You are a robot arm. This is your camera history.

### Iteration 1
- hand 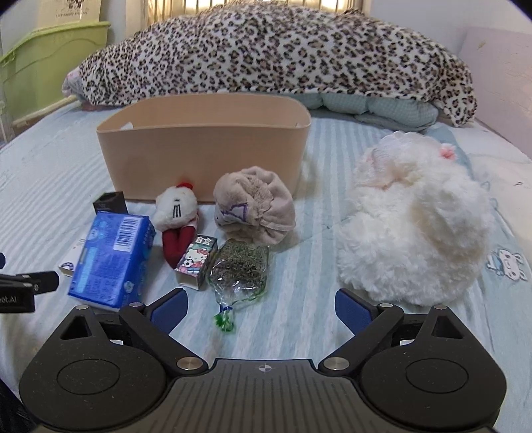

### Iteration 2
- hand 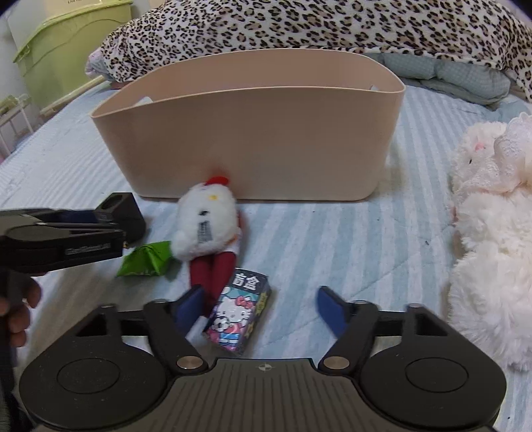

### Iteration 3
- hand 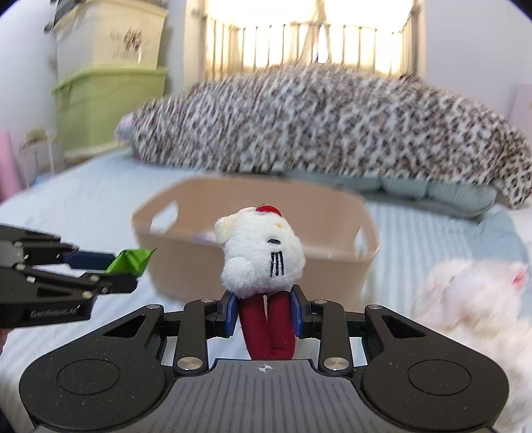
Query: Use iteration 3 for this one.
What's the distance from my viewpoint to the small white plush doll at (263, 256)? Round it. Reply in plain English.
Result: Close to 5 inches.
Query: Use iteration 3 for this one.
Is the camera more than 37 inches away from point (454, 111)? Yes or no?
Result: no
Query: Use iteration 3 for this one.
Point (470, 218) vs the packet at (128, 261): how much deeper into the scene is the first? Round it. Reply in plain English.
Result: 14 inches behind.
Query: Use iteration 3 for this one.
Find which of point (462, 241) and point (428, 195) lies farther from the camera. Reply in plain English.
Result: The more distant is point (428, 195).
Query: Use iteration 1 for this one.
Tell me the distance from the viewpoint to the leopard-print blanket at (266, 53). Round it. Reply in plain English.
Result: Around 22 inches.
